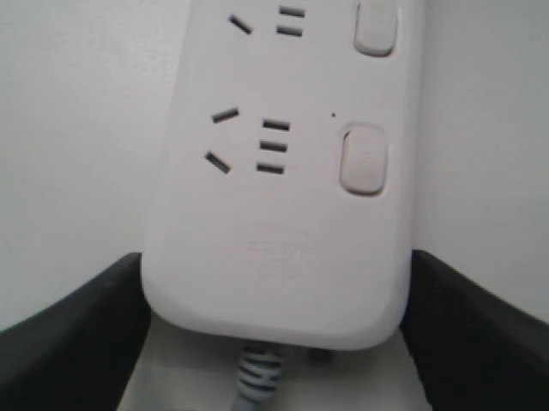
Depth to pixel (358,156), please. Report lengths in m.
approximately 0.113 metres
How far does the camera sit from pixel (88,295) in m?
approximately 0.097 metres
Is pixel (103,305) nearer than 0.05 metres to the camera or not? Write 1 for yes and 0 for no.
0
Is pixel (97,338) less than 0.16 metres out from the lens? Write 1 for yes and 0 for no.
1
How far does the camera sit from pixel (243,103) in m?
approximately 0.113 metres
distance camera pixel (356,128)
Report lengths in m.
approximately 0.115 metres
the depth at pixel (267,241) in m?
approximately 0.105 metres
